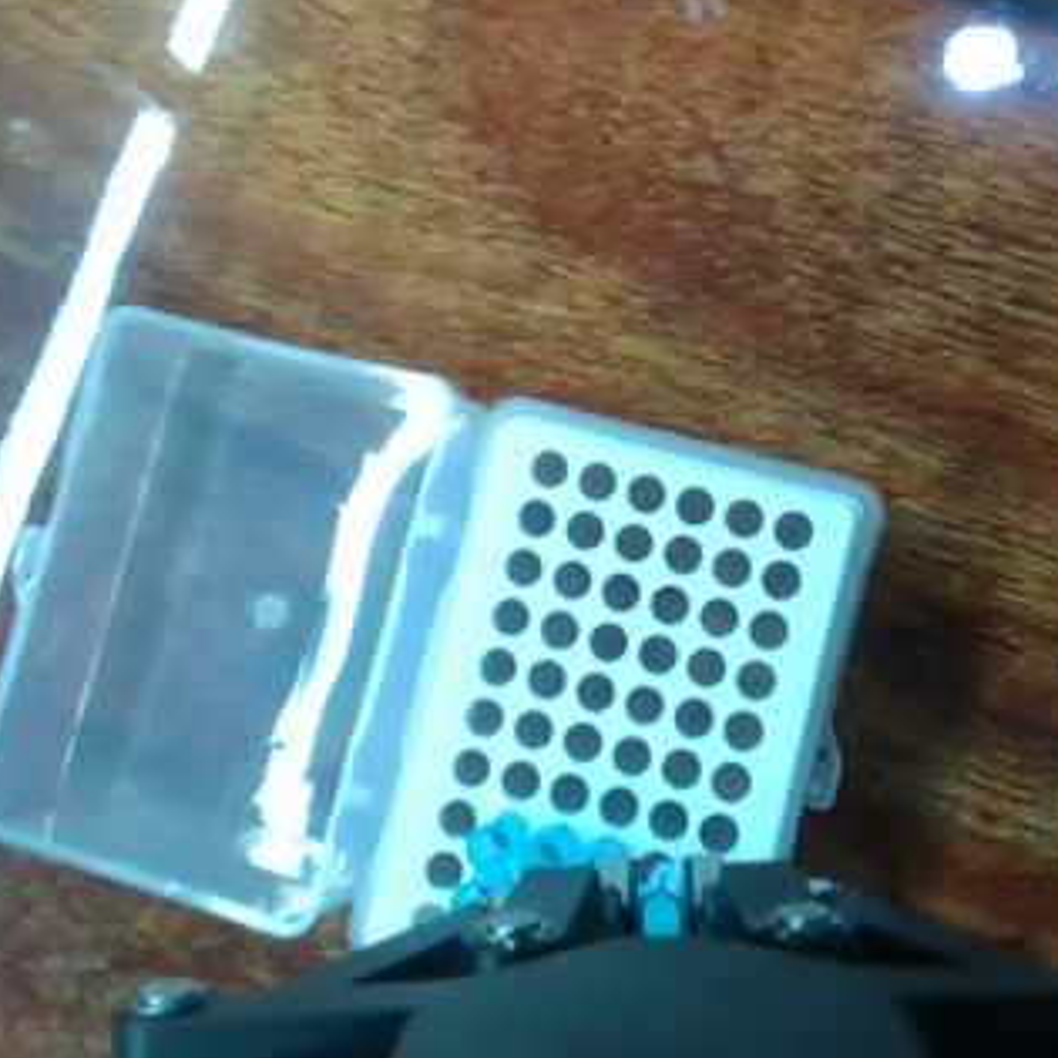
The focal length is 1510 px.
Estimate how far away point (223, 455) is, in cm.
37.6
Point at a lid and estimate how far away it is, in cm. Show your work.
Location: (230, 569)
Edges: (145, 887), (293, 350)
Apparent span = sqrt((293 - 145)^2 + (887 - 350)^2) = 557 px
True span ≈ 13.5 cm
Distance = focal length * true span / apparent span = 1510 * 13.5 / 557 = 36.6 cm
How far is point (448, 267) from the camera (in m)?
0.378
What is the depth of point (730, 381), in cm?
37.1
